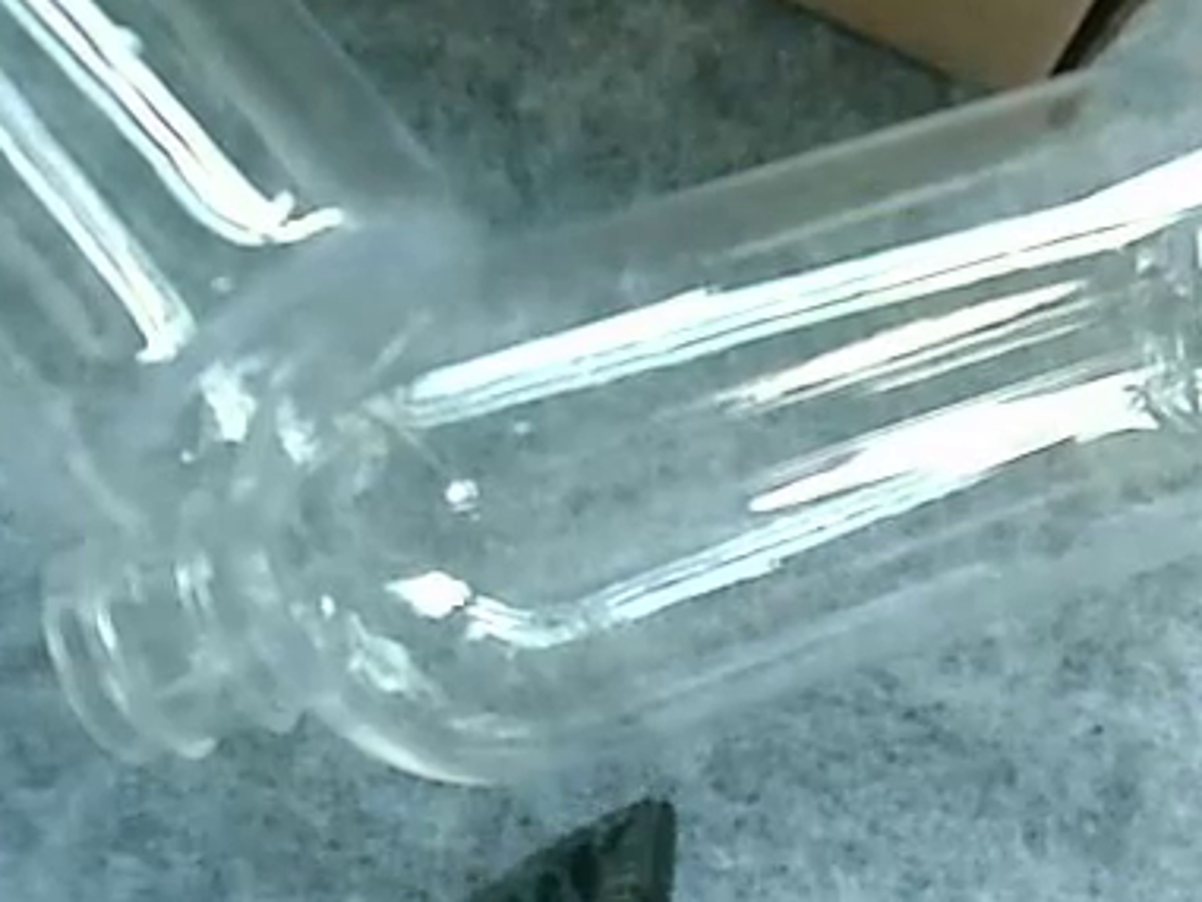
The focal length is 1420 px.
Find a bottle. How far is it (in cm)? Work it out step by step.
Pixel: (727, 439)
Opposite edges: (702, 189), (830, 667)
Size in pixels = √((830 − 702)² + (667 − 189)²) = 495 px
Actual size ≈ 4.8 cm
Depth = focal length × actual size ÷ size in pixels = 1420 × 4.8 ÷ 495 = 13.8 cm
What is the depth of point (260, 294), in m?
0.13
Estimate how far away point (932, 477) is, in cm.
13.7
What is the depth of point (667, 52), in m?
0.14
